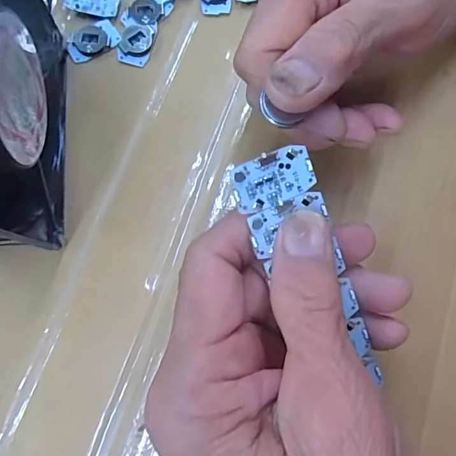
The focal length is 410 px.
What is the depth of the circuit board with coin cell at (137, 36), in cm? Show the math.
Opposite edges: (134, 19), (122, 63)
Actual span ≈ 2.6 cm
Span in pixels = √((134 − 122)² + (63 − 19)²) = 46 px
Depth = focal length × actual span ÷ span in pixels = 410 × 2.6 ÷ 46 = 23.2 cm
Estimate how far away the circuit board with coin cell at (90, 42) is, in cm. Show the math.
Opposite edges: (67, 52), (116, 28)
Actual span ≈ 3.1 cm
Span in pixels = √((116 − 67)² + (52 − 28)²) = 55 px
Depth = focal length × actual span ÷ span in pixels = 410 × 3.1 ÷ 55 = 23.1 cm
